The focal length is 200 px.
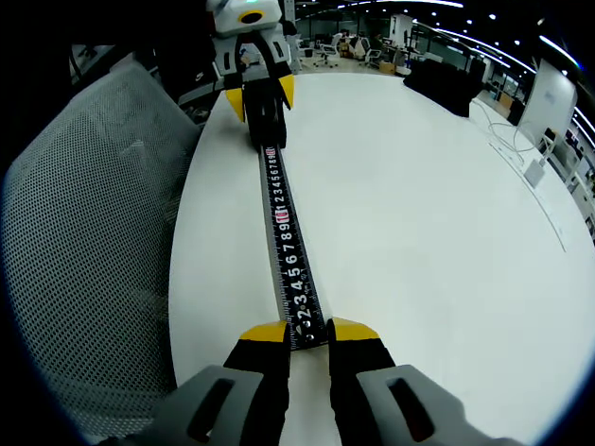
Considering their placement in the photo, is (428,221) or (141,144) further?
(141,144)

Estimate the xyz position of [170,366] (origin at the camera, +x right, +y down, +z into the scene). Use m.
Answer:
(-0.111, 0.122, 0.113)

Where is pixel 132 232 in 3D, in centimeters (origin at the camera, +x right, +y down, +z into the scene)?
(-16.8, 0.9, 15.4)

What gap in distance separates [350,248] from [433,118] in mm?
373

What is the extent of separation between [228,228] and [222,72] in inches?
8.03

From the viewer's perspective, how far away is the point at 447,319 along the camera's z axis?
0.111 m

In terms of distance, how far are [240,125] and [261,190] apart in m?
0.176

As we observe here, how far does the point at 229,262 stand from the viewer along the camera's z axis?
0.158m

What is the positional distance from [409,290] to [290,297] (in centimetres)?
9.0

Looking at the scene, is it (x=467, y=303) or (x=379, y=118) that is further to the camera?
(x=379, y=118)

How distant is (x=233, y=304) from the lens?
0.137 meters

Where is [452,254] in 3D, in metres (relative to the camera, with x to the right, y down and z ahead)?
(0.142, 0.028, 0.143)

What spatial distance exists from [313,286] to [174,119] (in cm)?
33.4

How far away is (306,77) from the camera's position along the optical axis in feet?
1.538

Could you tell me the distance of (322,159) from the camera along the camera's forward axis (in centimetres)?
22.6

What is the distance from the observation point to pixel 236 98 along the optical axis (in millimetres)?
213

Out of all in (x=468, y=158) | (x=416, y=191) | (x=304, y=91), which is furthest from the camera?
(x=304, y=91)

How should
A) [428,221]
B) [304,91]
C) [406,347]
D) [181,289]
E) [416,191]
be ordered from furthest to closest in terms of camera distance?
1. [304,91]
2. [416,191]
3. [428,221]
4. [181,289]
5. [406,347]

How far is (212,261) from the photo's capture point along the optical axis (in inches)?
6.28

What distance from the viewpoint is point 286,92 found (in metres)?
0.218

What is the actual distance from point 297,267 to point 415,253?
0.330ft

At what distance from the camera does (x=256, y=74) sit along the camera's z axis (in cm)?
82.3

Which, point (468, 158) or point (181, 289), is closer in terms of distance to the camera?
point (181, 289)
